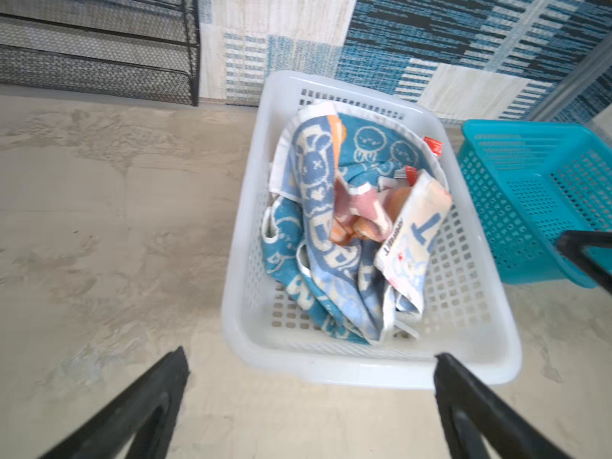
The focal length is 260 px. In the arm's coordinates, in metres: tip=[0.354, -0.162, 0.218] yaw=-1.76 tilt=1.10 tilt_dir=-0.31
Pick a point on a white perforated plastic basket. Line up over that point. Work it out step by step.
White perforated plastic basket: at (467, 327)
Going straight down, the gripper lands at: (259, 400)
Offset right in the picture ≈ 0.205 m
Offset up in the picture ≈ 0.058 m
Picture right, in the arm's axes = (cos(yaw), sin(yaw)) = (cos(-1.76), sin(-1.76)) = (-0.188, -0.982)
Picture up, in the arm's axes = (-sin(yaw), cos(yaw)) = (0.982, -0.188)
Move = offset right * picture right + offset up * picture up = 0.205 * (-0.188, -0.982) + 0.058 * (0.982, -0.188) = (0.018, -0.212) m
New position = tip + move = (0.354, -0.162) + (0.018, -0.212) = (0.372, -0.374) m
Length of the move = sqrt(0.018^2 + (-0.212)^2) = 0.213 m
Lined up before moving (within 0.02 m)? 0.213 >= 0.02, so no
